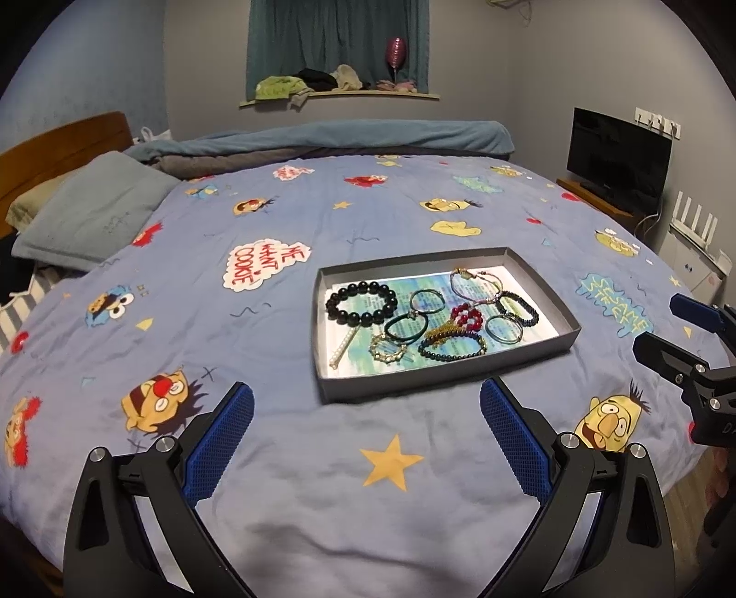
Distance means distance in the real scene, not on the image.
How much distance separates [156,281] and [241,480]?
0.404m

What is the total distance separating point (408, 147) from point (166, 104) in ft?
6.910

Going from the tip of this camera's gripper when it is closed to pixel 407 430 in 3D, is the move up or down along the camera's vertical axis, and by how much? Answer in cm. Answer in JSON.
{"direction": "down", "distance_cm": 7.6}

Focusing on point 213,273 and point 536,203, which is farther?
point 536,203

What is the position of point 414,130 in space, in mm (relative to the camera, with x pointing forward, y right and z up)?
(1080, 207, 772)

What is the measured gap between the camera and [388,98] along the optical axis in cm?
186.7

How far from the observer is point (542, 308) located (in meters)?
0.330

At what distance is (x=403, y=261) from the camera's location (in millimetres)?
396

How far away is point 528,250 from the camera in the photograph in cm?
46.1

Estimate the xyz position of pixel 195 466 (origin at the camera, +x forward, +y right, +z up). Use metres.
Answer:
(0.058, -0.048, -0.045)

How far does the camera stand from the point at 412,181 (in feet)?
2.571

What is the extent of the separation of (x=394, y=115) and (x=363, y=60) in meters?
0.860

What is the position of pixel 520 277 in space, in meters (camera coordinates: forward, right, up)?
(0.377, 0.227, 0.040)

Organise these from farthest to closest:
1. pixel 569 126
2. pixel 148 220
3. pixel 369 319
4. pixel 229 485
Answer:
pixel 569 126 > pixel 148 220 > pixel 369 319 > pixel 229 485

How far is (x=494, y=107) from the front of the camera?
194.8 cm

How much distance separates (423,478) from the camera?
199 millimetres

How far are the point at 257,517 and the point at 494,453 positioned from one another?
0.205 metres

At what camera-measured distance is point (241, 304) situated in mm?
370

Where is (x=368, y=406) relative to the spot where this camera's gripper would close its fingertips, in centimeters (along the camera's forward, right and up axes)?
(11.9, 0.0, -6.0)

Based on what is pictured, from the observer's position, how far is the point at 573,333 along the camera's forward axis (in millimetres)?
258

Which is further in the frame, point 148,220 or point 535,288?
point 148,220

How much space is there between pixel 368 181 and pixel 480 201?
328 mm

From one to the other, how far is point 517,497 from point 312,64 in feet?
9.986

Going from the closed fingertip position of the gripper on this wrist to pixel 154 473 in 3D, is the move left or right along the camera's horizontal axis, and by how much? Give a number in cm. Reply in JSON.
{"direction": "left", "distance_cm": 5.6}

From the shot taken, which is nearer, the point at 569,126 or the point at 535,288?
the point at 535,288

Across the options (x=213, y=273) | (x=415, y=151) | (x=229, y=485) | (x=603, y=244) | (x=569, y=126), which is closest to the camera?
(x=229, y=485)

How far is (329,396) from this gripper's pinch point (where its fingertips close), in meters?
0.137
